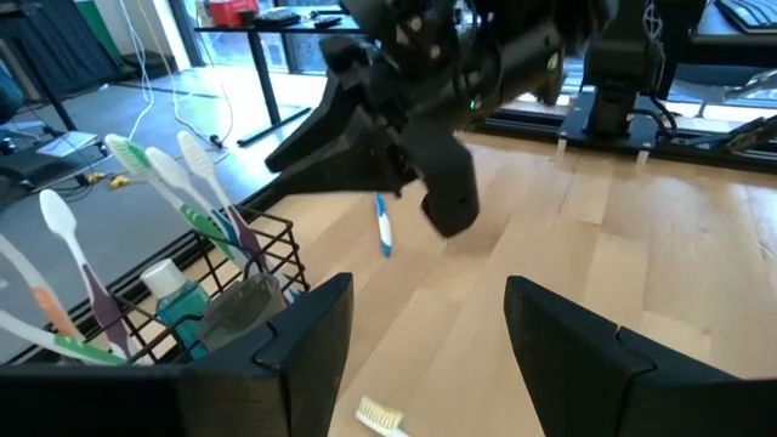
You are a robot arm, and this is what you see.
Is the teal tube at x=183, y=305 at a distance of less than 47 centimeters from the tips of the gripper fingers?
yep
